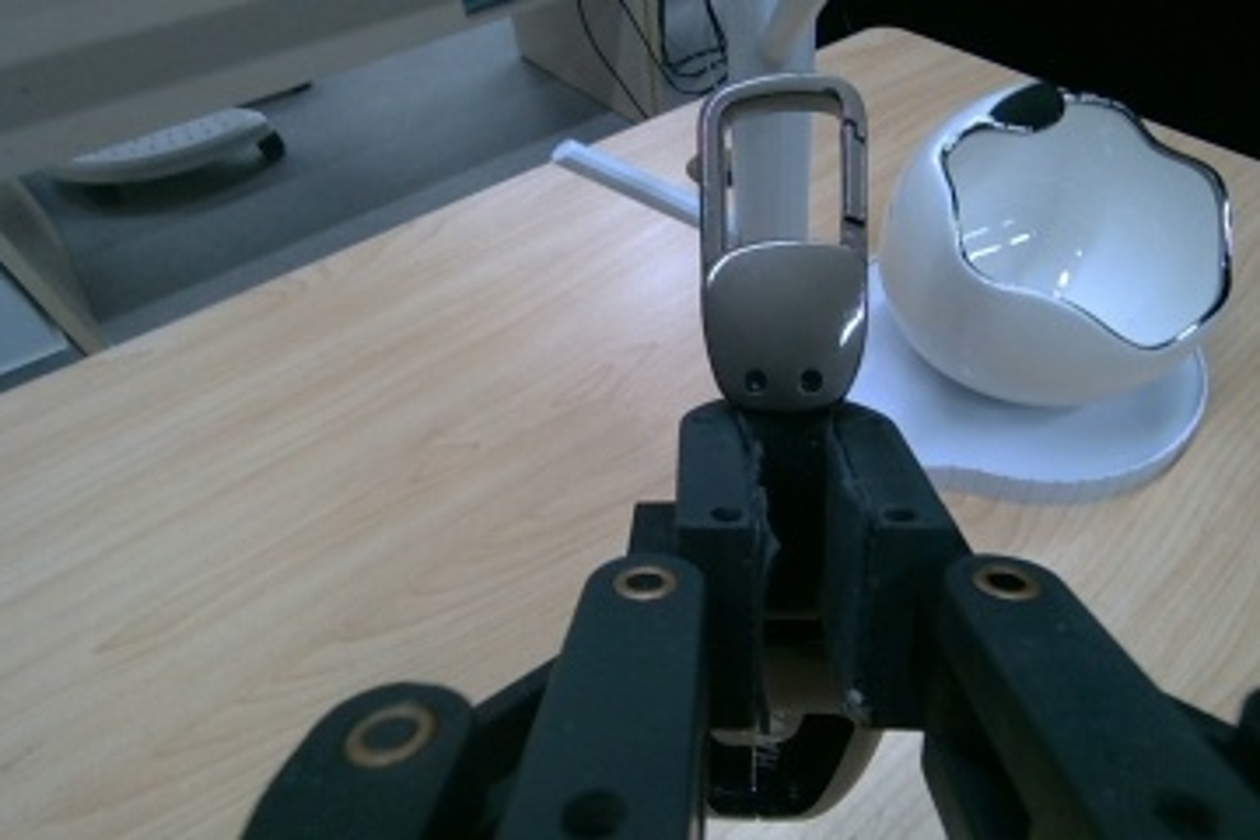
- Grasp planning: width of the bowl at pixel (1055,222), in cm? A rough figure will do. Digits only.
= 12
